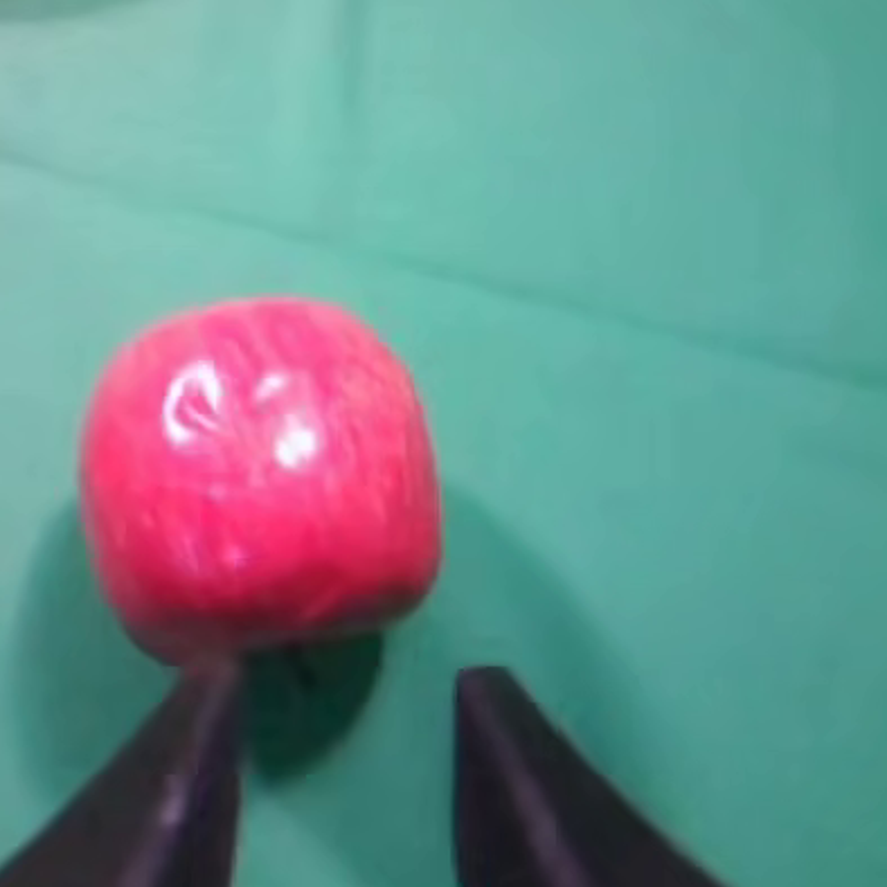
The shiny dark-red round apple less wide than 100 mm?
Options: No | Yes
Yes
